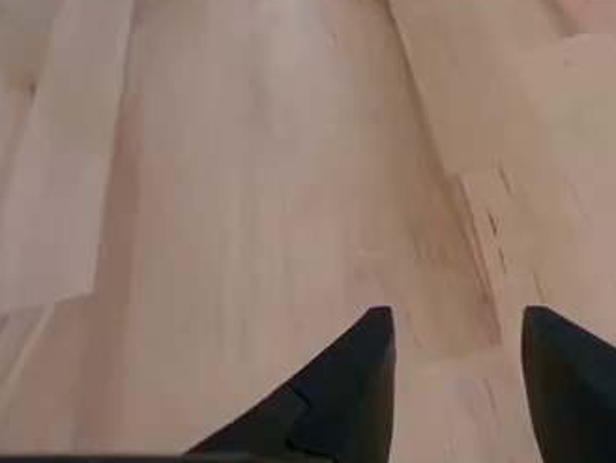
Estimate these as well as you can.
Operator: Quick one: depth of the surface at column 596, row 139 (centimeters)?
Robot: 23.0 cm
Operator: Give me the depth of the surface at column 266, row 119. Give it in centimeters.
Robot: 28.3 cm
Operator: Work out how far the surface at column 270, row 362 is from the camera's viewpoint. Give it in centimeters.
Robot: 21.2 cm
